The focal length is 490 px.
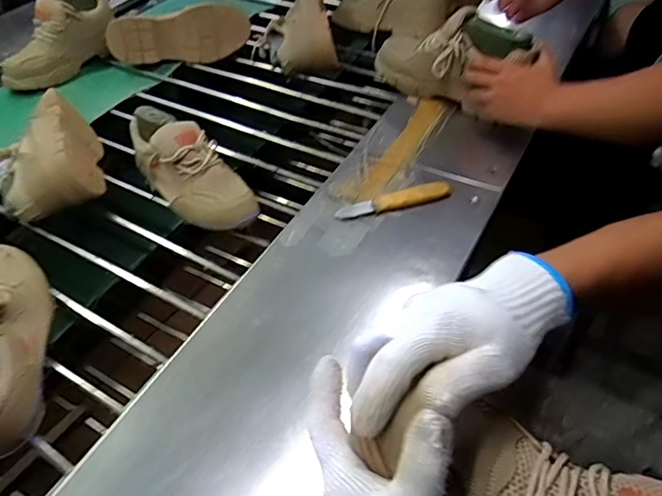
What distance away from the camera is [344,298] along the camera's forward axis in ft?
1.901

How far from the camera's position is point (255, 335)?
1.774ft

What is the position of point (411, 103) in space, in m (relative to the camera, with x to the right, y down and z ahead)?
(0.142, -0.254, 0.862)

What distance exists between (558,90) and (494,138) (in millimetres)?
168

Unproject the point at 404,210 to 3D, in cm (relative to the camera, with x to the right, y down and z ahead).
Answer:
(10.0, -5.1, 66.8)

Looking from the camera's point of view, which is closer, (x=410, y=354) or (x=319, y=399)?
(x=410, y=354)

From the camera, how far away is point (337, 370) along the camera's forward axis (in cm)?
35.9

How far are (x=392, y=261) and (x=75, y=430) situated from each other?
61.9 centimetres

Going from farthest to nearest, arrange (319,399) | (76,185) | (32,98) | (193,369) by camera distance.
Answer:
(32,98)
(76,185)
(193,369)
(319,399)

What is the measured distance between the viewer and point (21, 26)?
120.6 centimetres

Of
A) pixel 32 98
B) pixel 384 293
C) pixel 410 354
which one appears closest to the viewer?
pixel 410 354

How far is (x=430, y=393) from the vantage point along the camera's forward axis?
0.939ft

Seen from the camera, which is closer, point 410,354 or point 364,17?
point 410,354

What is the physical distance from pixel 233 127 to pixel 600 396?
1083mm

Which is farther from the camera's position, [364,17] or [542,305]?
[364,17]

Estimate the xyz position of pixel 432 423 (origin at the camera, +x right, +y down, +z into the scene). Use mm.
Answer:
(58, 100, 279)

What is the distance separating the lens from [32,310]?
0.577 metres

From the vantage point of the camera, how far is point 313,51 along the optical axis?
1005 mm

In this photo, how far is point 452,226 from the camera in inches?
25.57

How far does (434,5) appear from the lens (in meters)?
0.960

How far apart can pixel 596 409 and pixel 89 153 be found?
1258mm

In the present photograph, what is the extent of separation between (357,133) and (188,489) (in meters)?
0.624

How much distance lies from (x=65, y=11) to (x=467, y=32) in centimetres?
80.6
